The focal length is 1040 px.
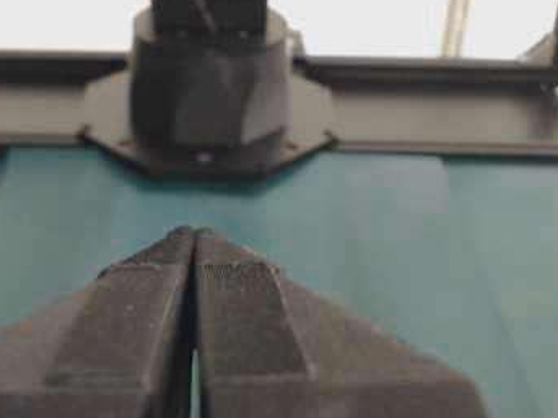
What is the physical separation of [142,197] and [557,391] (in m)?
0.280

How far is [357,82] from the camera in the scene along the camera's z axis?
833mm

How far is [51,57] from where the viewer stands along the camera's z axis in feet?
2.693

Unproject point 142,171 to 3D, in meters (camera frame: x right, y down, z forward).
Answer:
(-0.090, -0.025, 0.680)

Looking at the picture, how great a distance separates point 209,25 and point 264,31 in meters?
0.037

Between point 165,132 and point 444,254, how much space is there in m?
0.206

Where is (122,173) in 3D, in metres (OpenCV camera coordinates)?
(-0.103, -0.024, 0.681)

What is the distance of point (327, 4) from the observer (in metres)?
0.955

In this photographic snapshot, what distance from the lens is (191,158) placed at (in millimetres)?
682

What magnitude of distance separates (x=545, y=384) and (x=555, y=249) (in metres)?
0.130

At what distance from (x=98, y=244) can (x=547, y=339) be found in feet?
0.842

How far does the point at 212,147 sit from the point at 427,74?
0.226 meters

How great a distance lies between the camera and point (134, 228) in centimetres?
62.1

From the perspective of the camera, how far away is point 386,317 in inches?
21.84

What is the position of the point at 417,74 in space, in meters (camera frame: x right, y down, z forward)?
(0.110, -0.108, 0.833)

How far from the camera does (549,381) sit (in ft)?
1.706

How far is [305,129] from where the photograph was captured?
728 mm

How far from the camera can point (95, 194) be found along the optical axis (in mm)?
655
